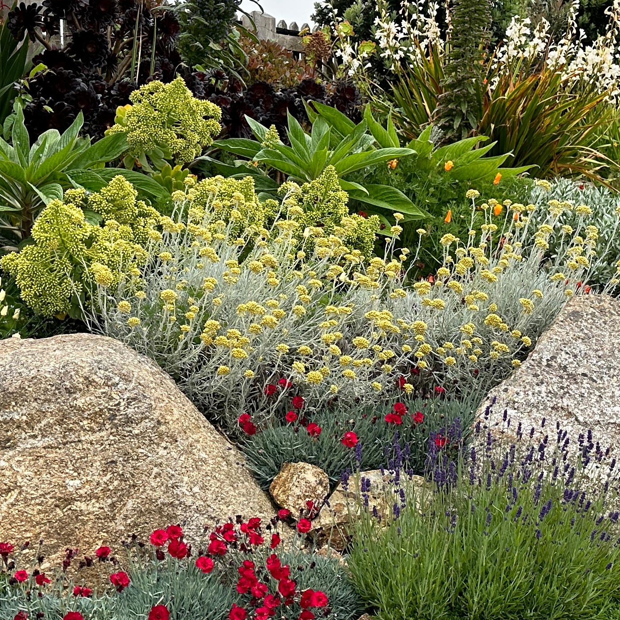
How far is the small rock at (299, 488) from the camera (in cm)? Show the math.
Edge pixels: (268, 488), (330, 488)
True size ≈ 23.2 cm
Size in the image = 330 - 268 = 62 px
Focal length ≈ 1170 px
Depth = focal length · true size / size in the image = 1170 · 23.2 / 62 = 437.8 cm
